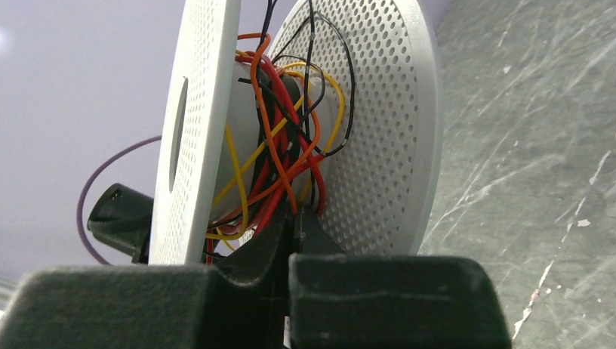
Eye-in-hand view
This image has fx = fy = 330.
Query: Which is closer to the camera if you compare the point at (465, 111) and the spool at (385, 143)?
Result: the spool at (385, 143)
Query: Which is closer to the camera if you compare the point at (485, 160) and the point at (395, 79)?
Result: the point at (395, 79)
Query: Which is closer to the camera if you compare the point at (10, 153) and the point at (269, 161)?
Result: the point at (269, 161)
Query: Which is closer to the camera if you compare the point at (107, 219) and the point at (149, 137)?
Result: the point at (107, 219)
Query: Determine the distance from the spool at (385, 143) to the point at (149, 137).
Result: around 67.8 cm
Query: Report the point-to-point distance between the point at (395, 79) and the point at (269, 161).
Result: around 6.4 cm
